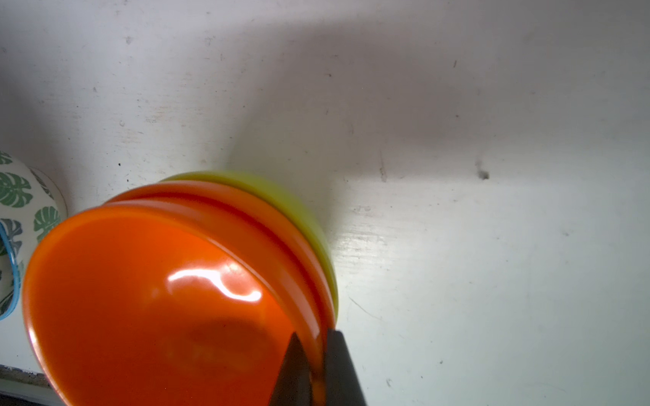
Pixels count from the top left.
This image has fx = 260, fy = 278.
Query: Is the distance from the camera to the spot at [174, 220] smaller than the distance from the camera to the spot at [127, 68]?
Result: Yes
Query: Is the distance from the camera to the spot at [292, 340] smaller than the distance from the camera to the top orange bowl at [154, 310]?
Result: Yes
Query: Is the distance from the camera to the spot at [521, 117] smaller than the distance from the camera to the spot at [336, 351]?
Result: No
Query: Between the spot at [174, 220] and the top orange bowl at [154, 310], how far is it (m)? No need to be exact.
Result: ~0.07m
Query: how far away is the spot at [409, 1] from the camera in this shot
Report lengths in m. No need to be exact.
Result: ~0.12m
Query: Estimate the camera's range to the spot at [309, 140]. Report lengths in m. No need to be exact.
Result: ~0.15m
